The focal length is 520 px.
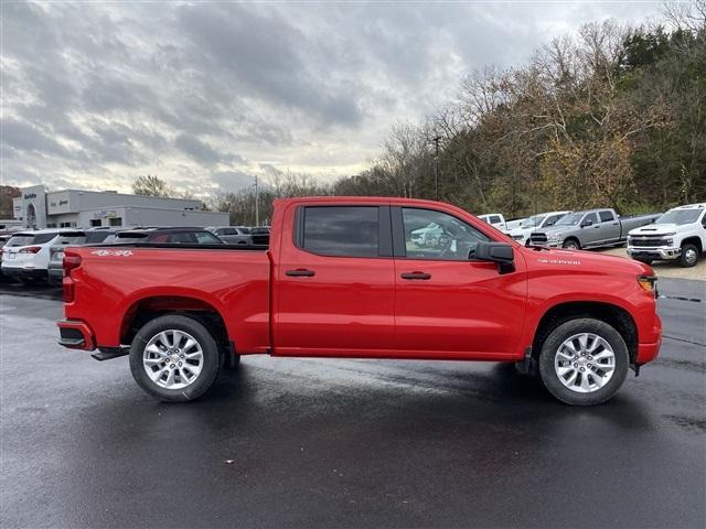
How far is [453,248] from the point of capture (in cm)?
485

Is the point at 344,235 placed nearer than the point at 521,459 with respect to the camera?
No

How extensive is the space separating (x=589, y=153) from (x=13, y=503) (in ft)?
111

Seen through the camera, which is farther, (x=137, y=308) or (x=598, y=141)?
(x=598, y=141)

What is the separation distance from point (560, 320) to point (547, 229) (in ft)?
61.0

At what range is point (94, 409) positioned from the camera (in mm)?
4949

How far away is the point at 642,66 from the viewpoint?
44375 millimetres

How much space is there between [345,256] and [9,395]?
3.84m

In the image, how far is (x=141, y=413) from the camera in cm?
478

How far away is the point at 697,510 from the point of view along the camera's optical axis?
3.10 meters

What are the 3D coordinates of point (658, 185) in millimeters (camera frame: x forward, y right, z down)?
(34594, 20160, -5213)

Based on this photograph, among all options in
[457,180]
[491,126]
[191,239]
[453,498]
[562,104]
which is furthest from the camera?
[457,180]

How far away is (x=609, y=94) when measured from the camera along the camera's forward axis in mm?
34688

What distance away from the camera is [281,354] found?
4.92m

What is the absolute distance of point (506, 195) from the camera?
49438 mm

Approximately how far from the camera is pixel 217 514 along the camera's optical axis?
3109mm

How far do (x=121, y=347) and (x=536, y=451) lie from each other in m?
3.92

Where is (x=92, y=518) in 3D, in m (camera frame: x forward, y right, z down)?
(3.09, -1.54, 1.50)

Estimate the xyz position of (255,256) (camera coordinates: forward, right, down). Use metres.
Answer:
(4.90, -0.91, -0.08)

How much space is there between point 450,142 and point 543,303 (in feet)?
192

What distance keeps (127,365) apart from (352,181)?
73.4m

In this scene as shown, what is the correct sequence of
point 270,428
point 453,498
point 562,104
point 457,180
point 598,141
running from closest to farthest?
point 453,498
point 270,428
point 598,141
point 562,104
point 457,180

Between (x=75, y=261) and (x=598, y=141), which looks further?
(x=598, y=141)
